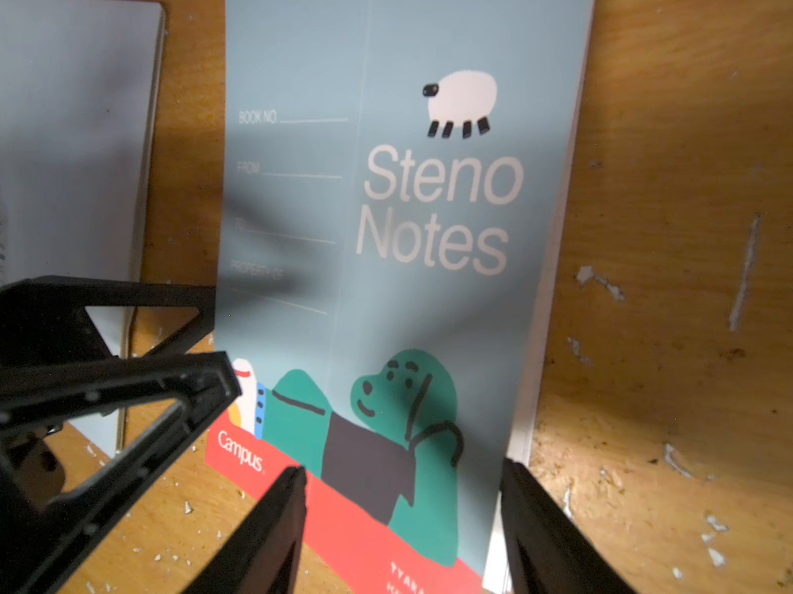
Robot, how far are your fingertips from the white notebook at x=70, y=55 (m)? Round it. Tell me briefly. Around 0.29 m to the white notebook at x=70, y=55.
